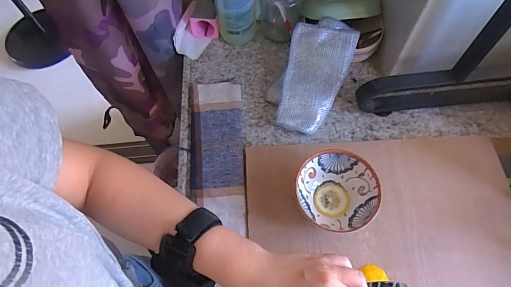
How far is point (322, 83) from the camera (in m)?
0.531
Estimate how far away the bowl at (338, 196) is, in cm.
45.6
